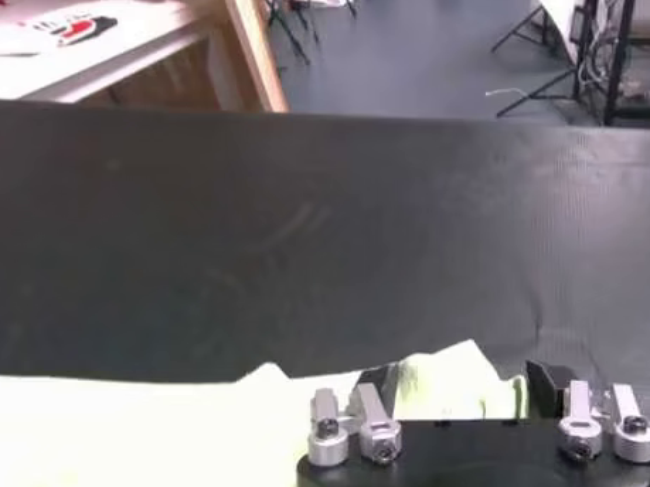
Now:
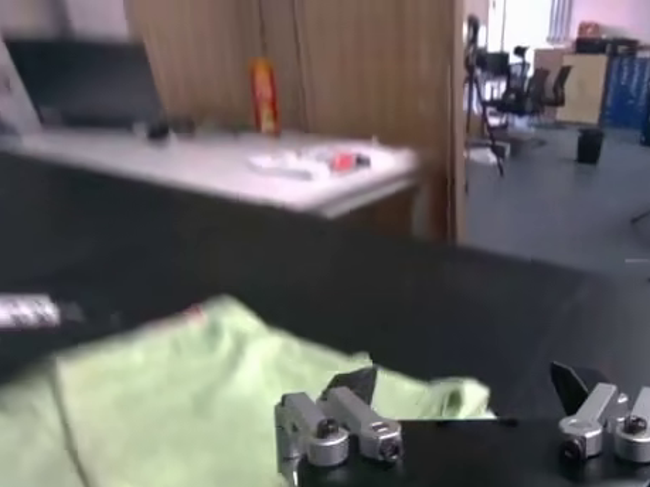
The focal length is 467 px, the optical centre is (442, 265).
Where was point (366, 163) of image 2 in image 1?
[111, 24]
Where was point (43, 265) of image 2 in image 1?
out of view
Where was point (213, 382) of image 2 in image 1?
out of view
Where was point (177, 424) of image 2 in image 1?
out of view
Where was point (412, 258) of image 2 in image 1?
[133, 135]
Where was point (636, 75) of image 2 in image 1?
out of view
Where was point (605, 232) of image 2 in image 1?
[465, 66]
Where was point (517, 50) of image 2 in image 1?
out of view
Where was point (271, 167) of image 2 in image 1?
out of view
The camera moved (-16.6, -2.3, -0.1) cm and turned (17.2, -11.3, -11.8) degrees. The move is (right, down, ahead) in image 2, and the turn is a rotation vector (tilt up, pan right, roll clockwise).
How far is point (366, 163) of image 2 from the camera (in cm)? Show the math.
Same point in image 1: (111, 24)
Lens distortion: small
Without the rotation = (111, 24) rotated by (-17.2, 11.3, 11.8) degrees = (290, 155)
Parallax in x = 290 - 366 = -76 px
Pixels from centre = 290 - 442 = -152 px
Depth = (focal length × move right - pixels from centre × move ahead) / parallax = (467 × (-16.6) - (-152) × (-0.1)) / (-76) = (-7752.2 - 15.2) / (-76) = -7767.4 / (-76) = 102.2 cm
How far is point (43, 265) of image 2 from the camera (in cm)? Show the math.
Same point in image 1: out of view, so can't triangulate
Depth by eye ≈ 53.0 cm
